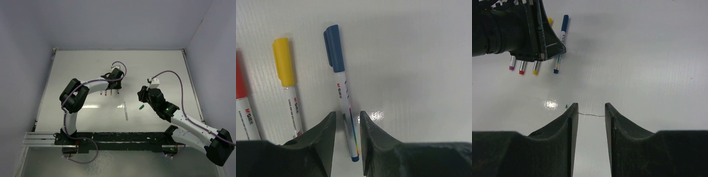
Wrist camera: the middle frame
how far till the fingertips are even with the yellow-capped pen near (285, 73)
~1.4 cm.

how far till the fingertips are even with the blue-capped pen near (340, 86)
~1.4 cm.

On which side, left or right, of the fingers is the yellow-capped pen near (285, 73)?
Left.

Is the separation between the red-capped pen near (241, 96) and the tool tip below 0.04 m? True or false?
False.

